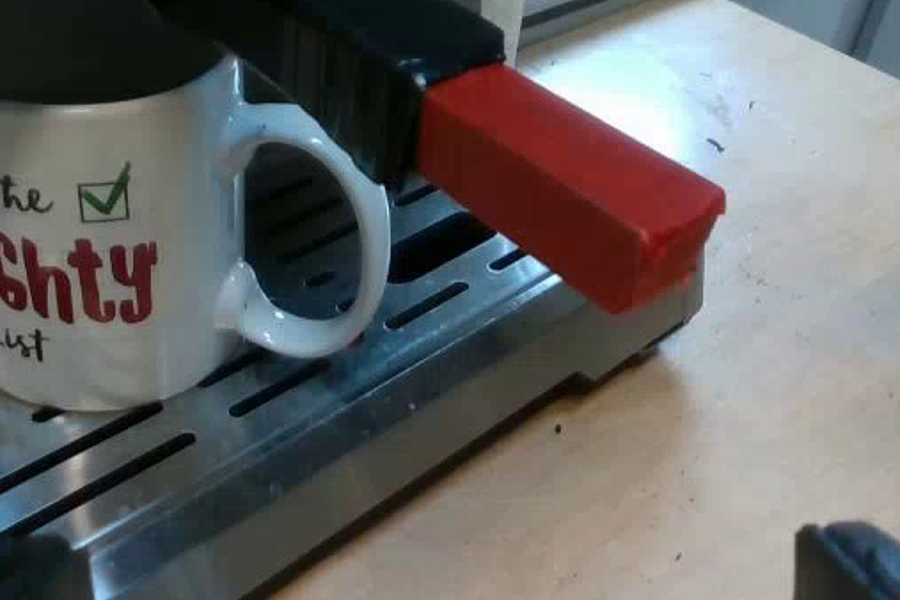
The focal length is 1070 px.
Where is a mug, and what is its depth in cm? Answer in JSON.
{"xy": [86, 134], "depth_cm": 23.7}
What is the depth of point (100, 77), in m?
0.27
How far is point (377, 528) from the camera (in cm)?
34.8
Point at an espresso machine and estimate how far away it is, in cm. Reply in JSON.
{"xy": [196, 494], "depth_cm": 28.2}
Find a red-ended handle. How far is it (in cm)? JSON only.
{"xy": [602, 208], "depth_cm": 15.1}
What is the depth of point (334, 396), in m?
0.31
